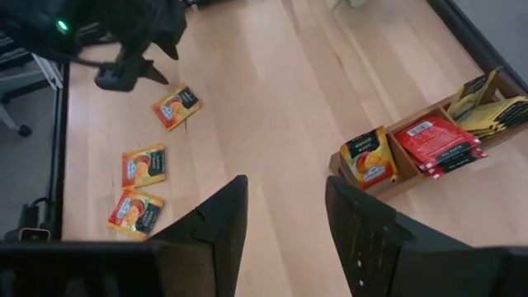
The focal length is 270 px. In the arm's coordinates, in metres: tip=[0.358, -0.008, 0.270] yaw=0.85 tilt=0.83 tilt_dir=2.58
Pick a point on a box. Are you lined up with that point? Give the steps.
Box: pixel (412, 161)
Going straight down, the gripper lands at: (309, 252)
Error right in the image ≈ 0.138 m
Error up in the image ≈ 0.100 m
Image right, in the arm's axes = (cos(yaw), sin(yaw)) = (cos(0.85), sin(0.85)) = (0.660, 0.751)
Image up, in the arm's axes = (-sin(yaw), cos(yaw)) = (-0.751, 0.660)
Move = error right · image right + error up · image up = 0.138 · (0.660, 0.751) + 0.100 · (-0.751, 0.660) = (0.016, 0.170) m
Target = tip + move = (0.358, -0.008) + (0.016, 0.170) = (0.374, 0.162) m
Length of the move = √(0.016² + 0.170²) = 0.171 m
Lined up (within 0.02 m)? 0.171 ≥ 0.02, so no
